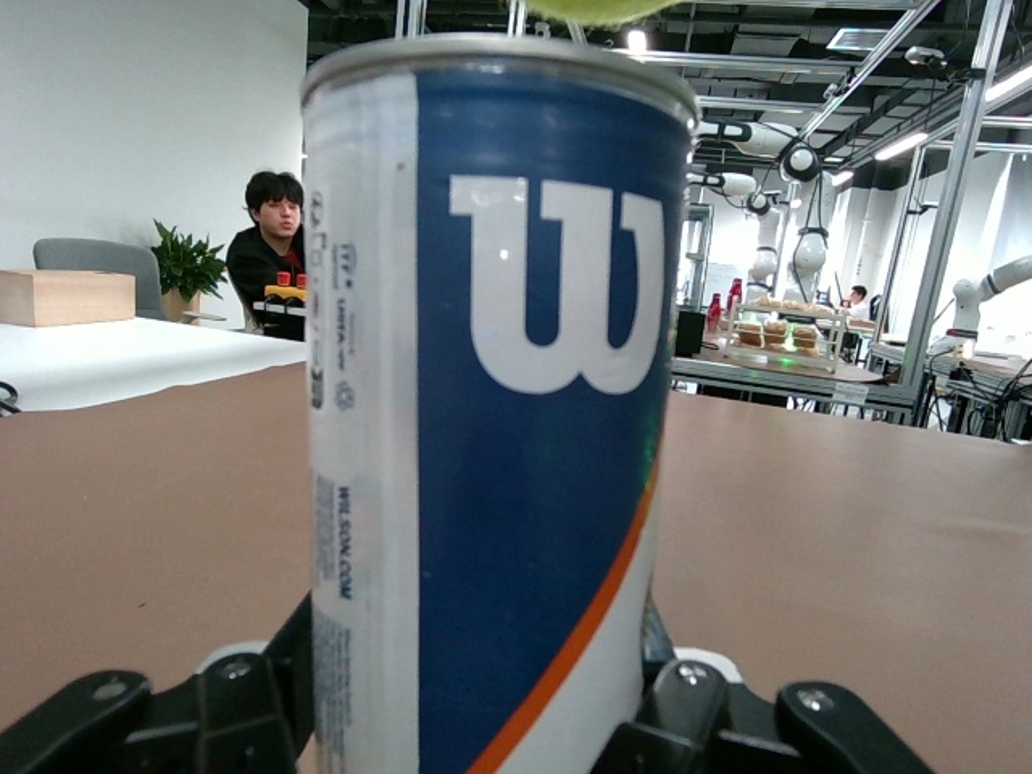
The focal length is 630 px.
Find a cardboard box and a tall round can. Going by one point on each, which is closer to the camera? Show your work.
Cardboard box: at (37, 299), depth ≈ 108.7 cm
Tall round can: at (495, 178), depth ≈ 7.4 cm
Depths: 7.4 < 108.7
Answer: tall round can
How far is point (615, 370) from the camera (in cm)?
8.4
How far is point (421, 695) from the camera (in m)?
0.09
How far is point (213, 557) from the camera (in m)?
0.37
